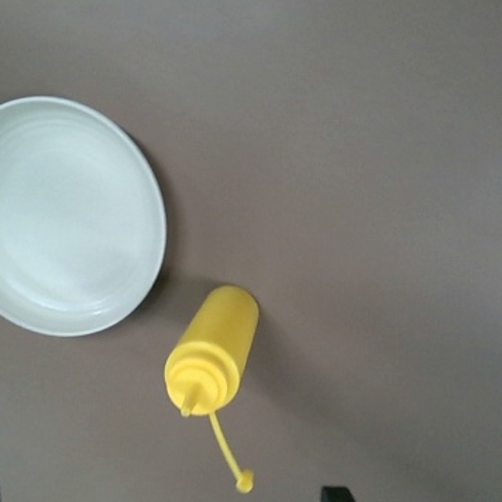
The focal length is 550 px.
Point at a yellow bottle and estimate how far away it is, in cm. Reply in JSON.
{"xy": [205, 367], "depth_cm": 32.6}
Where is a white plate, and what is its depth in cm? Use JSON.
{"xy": [54, 219], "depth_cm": 47.4}
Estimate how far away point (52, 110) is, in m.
0.433
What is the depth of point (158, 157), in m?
0.445
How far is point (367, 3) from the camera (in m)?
0.381
